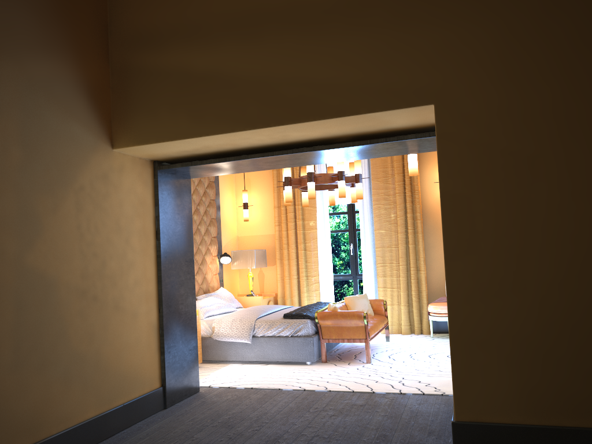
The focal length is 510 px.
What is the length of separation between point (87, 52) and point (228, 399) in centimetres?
316

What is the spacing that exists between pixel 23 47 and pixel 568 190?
11.5 ft

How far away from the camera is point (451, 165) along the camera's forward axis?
3249 millimetres

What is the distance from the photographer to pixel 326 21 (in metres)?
3.54

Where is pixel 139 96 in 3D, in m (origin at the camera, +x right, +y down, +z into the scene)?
(-1.23, -1.07, 4.02)

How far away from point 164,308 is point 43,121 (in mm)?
1884

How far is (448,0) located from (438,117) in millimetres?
748

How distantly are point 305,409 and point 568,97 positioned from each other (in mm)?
3004

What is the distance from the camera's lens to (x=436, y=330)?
7846 millimetres

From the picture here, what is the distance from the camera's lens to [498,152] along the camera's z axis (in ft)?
10.4

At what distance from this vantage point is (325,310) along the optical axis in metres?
6.40

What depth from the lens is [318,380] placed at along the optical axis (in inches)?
204

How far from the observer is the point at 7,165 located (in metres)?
3.13

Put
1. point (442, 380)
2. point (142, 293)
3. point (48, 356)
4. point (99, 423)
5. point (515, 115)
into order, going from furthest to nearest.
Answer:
point (442, 380)
point (142, 293)
point (99, 423)
point (48, 356)
point (515, 115)

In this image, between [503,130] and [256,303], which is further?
[256,303]

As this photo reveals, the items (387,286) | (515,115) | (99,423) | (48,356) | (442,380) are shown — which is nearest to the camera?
(515,115)

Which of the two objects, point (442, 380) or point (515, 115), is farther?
point (442, 380)

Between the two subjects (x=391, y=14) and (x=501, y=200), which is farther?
(x=391, y=14)

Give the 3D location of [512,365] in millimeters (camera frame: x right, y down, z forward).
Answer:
(1309, 800, 3100)

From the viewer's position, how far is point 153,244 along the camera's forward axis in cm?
453

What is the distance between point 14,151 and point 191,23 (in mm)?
1607

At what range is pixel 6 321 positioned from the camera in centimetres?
305

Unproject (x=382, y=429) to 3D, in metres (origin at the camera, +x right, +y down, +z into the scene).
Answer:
(0.62, 1.41, 3.68)
